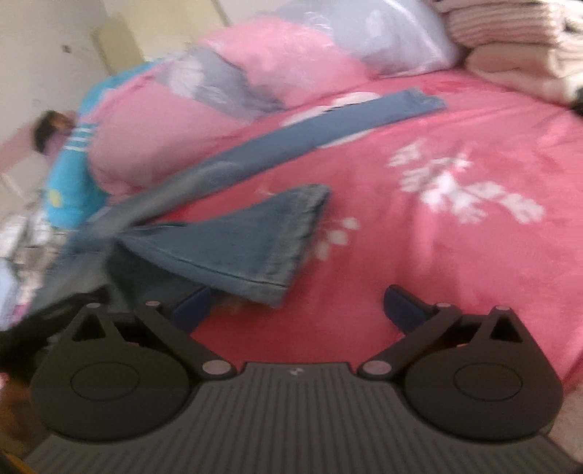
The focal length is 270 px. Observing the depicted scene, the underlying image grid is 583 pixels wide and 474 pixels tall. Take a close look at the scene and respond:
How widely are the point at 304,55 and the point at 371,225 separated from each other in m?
0.426

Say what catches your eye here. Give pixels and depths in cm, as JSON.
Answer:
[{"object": "jeans", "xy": [233, 248], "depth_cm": 18.9}]

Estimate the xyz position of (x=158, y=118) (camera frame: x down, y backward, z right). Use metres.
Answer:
(-0.233, -0.508, -0.302)

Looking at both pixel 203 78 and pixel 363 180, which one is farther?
pixel 203 78

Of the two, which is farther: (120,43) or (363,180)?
(120,43)

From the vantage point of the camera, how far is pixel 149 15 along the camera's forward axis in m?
1.427

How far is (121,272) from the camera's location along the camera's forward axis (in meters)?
0.185

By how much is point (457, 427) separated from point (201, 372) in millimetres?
54

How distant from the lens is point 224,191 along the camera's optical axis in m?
0.382

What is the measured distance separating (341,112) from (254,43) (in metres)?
0.244

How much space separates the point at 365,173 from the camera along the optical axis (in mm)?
256

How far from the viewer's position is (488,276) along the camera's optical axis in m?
0.120

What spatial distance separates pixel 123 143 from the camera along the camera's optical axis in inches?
19.90

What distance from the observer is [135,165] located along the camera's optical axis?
52.8 cm

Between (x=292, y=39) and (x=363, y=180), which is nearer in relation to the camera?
(x=363, y=180)

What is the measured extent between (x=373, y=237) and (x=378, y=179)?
0.256ft

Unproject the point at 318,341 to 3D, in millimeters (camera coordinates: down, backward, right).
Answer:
(64, -139, 12)

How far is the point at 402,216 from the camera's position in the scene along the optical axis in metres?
0.184
